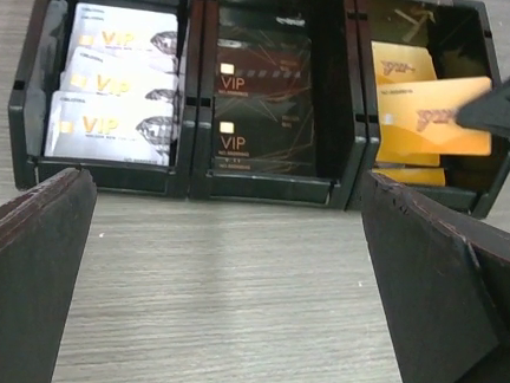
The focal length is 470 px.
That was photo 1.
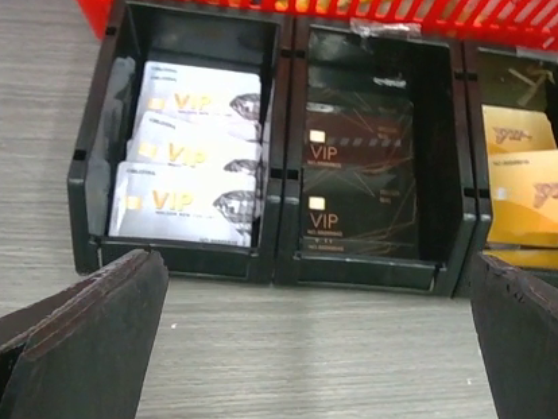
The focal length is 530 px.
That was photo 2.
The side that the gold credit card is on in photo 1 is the right.
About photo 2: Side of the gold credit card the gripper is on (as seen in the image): left
